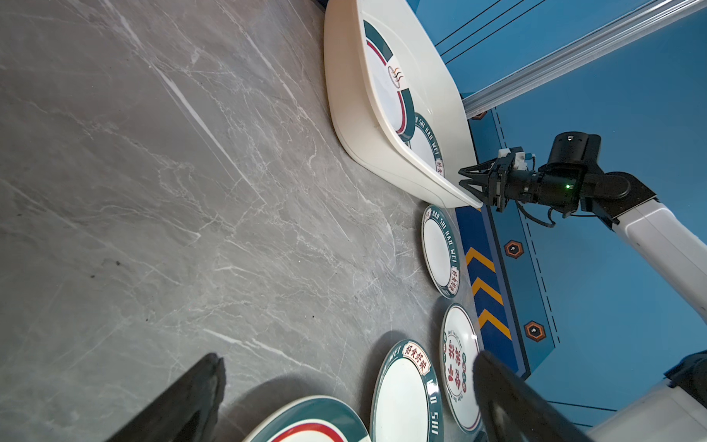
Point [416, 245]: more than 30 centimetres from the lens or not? yep
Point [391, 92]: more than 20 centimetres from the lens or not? yep
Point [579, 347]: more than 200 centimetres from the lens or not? nope
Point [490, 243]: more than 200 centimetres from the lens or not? nope
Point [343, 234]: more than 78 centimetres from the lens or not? nope
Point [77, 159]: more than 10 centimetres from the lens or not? yep
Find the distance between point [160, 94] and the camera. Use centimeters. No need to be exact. Maybe 20 centimetres.
